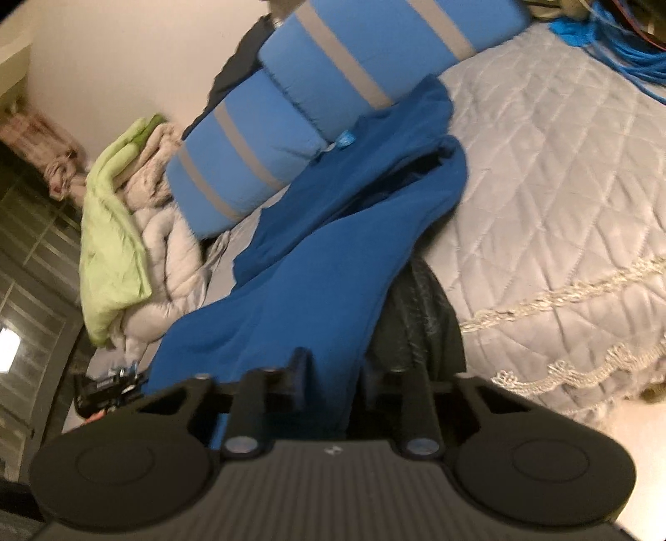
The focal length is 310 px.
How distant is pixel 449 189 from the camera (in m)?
0.289

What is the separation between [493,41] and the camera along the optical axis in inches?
15.34

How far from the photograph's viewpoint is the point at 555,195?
20.8 cm

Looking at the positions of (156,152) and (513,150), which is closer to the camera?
(513,150)

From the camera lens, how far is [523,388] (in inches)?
8.44

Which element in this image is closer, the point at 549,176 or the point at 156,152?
the point at 549,176

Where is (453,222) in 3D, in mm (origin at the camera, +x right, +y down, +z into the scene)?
(117, -59, 283)

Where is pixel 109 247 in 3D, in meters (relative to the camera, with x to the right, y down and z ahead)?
(-0.663, -0.107, 0.750)

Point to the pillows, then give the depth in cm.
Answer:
(258, 137), 72.9 cm

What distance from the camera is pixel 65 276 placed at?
138.5 centimetres

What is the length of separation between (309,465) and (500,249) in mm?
240

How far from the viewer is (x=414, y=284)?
20.8 cm

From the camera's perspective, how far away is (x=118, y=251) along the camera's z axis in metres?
0.755

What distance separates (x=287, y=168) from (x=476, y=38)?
1.842 ft

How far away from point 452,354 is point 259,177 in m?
0.754

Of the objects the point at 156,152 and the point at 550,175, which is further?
the point at 156,152

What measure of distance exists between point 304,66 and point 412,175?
0.443 m

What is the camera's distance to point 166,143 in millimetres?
1018
